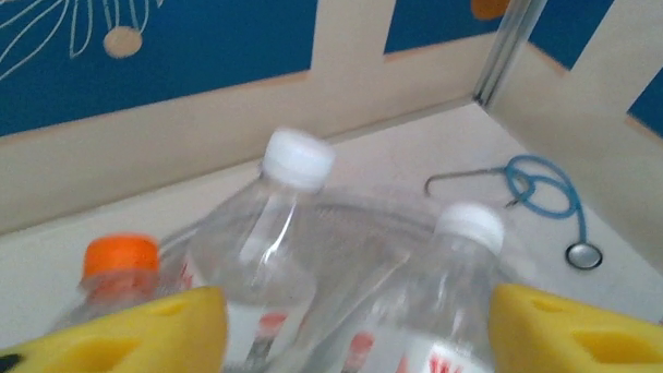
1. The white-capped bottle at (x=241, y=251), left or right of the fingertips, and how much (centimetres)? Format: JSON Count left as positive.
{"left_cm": 5.3}
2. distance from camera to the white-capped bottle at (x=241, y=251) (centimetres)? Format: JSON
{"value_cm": 20.1}
